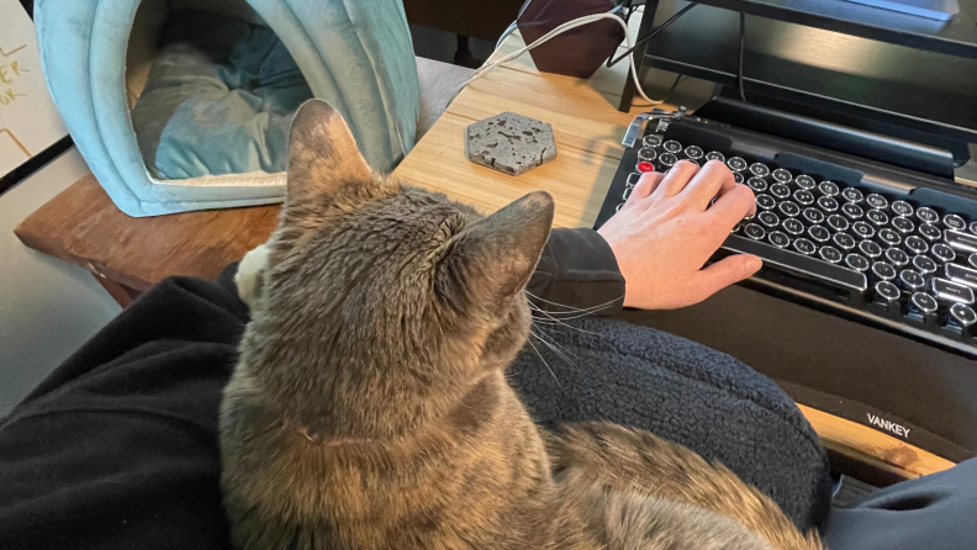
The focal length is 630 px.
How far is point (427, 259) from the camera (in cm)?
39.7
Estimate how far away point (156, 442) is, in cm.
45.6
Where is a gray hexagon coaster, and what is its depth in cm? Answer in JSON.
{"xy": [510, 143], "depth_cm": 69.2}
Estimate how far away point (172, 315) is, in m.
0.548
